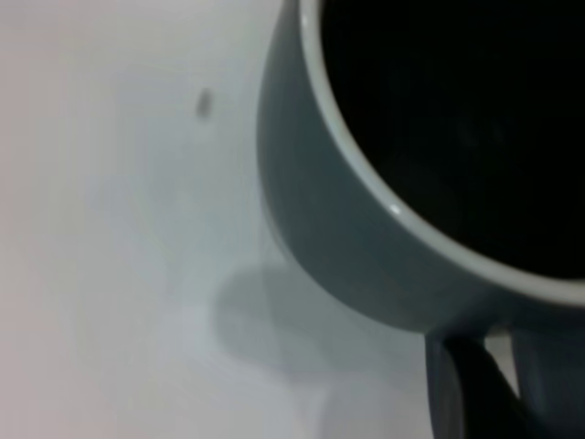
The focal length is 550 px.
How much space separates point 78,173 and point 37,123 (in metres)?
0.02

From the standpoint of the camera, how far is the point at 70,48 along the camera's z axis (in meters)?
0.18

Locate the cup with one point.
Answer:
[347, 238]

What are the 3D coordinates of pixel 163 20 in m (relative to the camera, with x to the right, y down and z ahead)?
(-0.042, -0.069, 0.190)

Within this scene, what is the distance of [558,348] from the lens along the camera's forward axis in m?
0.12

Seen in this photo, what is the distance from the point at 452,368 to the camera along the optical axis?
0.361ft

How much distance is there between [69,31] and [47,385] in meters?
0.11

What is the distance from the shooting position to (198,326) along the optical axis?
0.18m

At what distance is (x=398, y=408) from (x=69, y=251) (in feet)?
0.38

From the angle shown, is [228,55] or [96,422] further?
[228,55]

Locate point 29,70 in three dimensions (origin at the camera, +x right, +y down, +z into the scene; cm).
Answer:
(-8.3, -5.0, 18.1)

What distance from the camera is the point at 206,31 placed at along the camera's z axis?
7.56 inches

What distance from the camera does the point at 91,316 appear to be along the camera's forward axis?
174 mm

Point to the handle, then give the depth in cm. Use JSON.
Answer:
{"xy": [553, 384], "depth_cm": 12.0}

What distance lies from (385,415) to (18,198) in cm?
13.6

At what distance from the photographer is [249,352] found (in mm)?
179

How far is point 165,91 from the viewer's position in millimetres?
187
